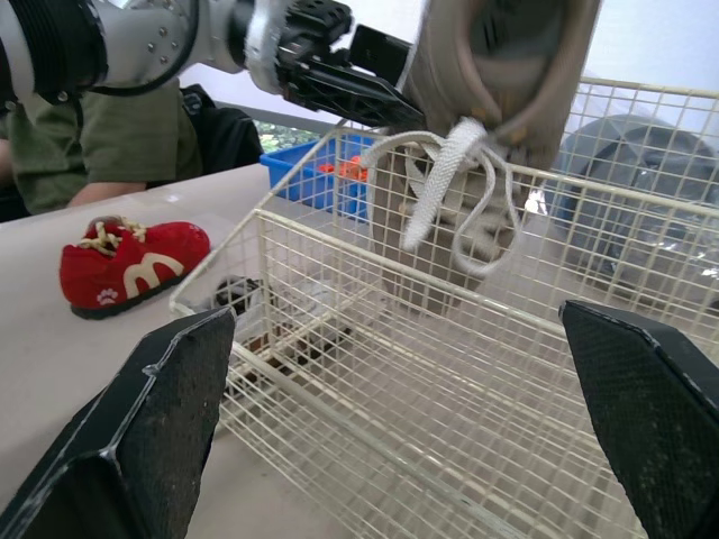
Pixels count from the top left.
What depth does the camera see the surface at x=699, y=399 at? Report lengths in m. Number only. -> 0.061
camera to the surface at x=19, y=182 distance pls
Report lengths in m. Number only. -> 0.890
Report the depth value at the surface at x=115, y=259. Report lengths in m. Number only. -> 0.389
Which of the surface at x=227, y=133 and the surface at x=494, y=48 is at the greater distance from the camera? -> surface at x=227, y=133
